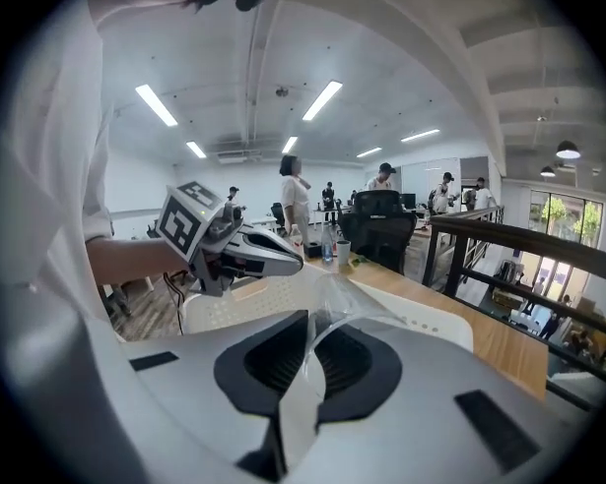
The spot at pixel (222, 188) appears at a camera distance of 4554 mm.
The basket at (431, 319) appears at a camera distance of 145 mm.
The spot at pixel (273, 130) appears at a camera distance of 3787 mm.
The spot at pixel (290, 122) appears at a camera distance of 3485 mm.
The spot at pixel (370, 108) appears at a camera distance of 2757 mm.
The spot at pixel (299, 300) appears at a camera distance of 361 mm.
